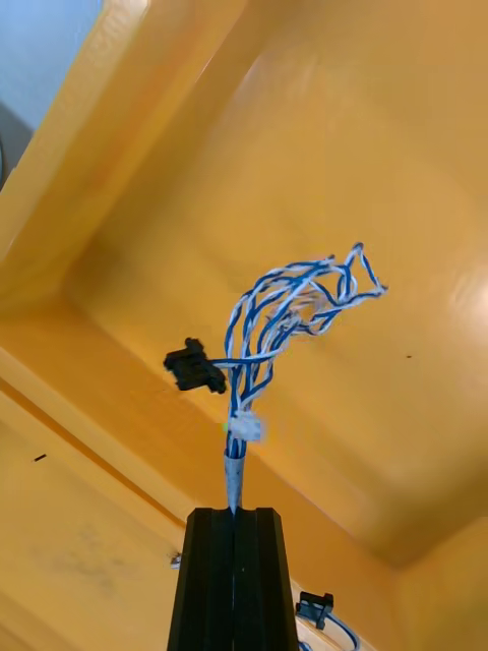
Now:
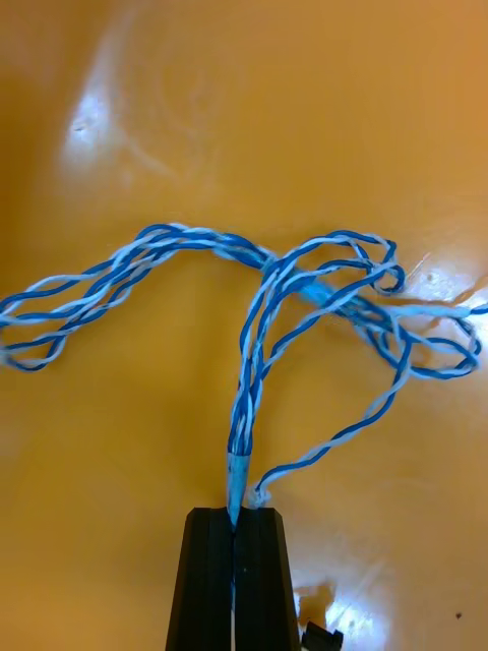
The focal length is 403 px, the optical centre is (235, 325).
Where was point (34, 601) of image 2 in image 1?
[197, 289]
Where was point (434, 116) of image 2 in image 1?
[467, 69]
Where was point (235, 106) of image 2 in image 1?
[366, 48]
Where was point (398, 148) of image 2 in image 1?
[443, 83]
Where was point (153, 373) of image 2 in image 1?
[289, 179]
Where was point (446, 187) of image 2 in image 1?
[463, 110]
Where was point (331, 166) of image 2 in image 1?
[406, 87]
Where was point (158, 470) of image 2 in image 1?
[277, 231]
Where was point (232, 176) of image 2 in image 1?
[355, 84]
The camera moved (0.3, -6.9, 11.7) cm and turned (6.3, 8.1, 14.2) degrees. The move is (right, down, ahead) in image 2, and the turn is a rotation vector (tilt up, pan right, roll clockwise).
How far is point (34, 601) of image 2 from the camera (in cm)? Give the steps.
Same point in image 1: (197, 289)
Lens distortion: too large to triangulate
Depth: about 12.0 cm
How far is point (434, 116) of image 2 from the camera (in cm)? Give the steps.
Same point in image 1: (467, 69)
Lens distortion: small
With the camera's turn undone = (467, 69) rotated by (-6.3, -8.1, -14.2) degrees = (330, 103)
Disparity in x = 330 - 434 = -104 px
Pixels from centre = 330 - 235 = 95 px
Depth = (focal length * move right - pixels from centre * move ahead) / disparity = (403 * 0.3 - 95 * 11.7) / (-104) = (120.9 - 1111.5) / (-104) = -990.6 / (-104) = 9.5 cm
